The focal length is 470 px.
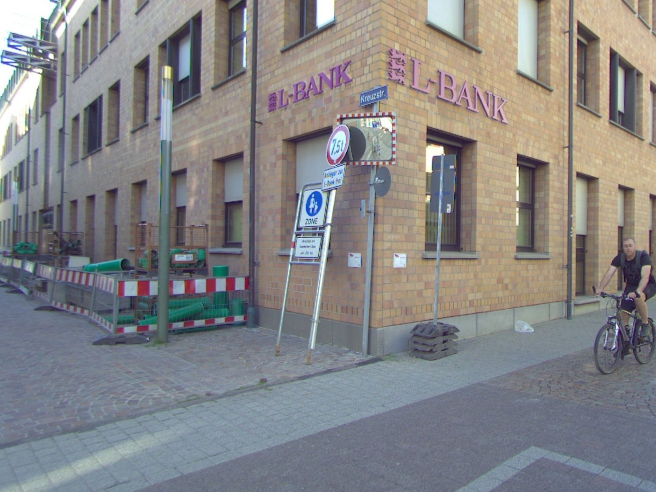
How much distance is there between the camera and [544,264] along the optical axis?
34.2 ft

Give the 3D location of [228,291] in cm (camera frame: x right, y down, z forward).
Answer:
(-192, 85, 923)

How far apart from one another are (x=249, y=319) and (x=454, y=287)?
13.3ft

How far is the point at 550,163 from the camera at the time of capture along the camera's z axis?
1055 centimetres

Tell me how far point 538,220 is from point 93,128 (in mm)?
18638

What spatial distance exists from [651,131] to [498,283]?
1215cm

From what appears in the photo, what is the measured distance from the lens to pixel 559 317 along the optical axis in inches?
413

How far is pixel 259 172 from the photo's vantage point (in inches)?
373

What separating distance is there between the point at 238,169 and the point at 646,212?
573 inches

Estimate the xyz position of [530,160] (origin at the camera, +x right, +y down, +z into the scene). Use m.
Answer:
(4.76, -1.92, 10.61)

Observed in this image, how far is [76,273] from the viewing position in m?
10.9

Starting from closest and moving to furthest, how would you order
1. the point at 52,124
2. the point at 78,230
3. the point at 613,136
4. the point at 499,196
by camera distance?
the point at 499,196 → the point at 613,136 → the point at 78,230 → the point at 52,124

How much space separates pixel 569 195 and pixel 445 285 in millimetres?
4960

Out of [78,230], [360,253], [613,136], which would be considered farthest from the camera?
[78,230]

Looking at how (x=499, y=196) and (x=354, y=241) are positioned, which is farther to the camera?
(x=499, y=196)

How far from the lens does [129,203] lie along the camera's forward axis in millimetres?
15983

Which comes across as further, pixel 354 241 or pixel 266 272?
pixel 266 272

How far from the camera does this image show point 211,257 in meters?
11.1

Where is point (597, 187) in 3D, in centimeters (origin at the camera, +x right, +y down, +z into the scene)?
(751, -157, 1243)

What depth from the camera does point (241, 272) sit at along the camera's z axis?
971 cm

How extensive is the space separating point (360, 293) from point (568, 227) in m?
6.44

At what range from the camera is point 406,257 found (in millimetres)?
7376
